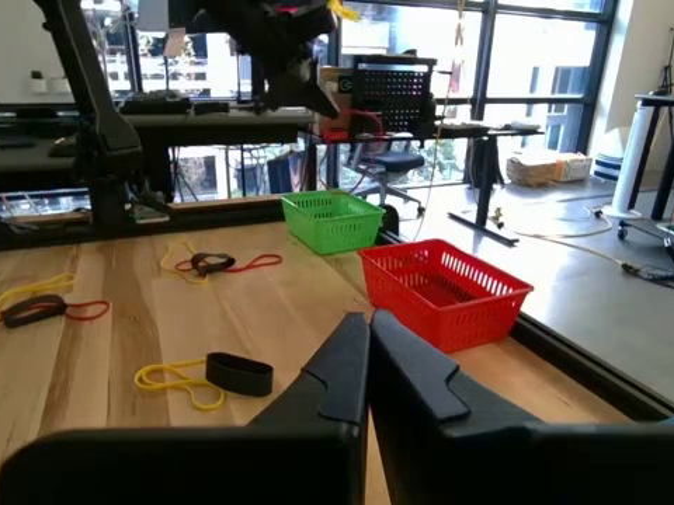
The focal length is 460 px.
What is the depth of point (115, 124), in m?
0.643
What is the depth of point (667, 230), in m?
2.969
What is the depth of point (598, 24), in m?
4.653
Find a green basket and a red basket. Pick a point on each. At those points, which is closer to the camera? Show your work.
Green basket: pixel (334, 219), depth ~ 61.6 cm
Red basket: pixel (462, 289), depth ~ 50.0 cm
Compare the depths: 50.0 < 61.6
Closer to the camera: red basket
